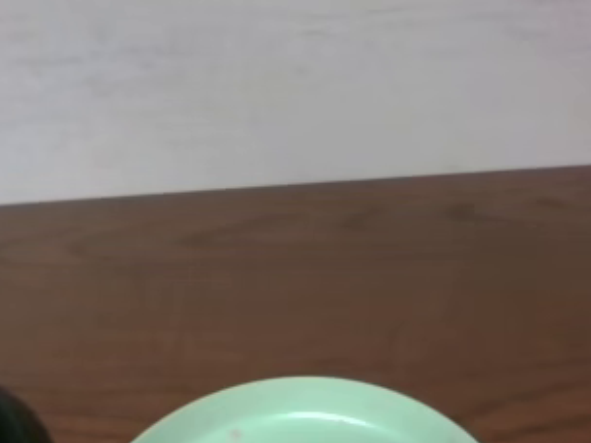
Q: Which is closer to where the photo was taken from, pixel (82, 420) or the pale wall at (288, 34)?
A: Pixel (82, 420) is in front.
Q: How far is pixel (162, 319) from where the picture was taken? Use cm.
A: The camera is 43.9 centimeters from pixel (162, 319).
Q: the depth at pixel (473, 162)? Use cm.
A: The camera is 60.9 centimeters from pixel (473, 162).
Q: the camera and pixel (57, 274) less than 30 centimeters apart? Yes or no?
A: No.
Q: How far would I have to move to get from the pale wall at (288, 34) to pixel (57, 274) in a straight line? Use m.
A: Best guess: 0.286 meters.
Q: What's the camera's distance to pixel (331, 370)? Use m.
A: That's 0.374 meters.
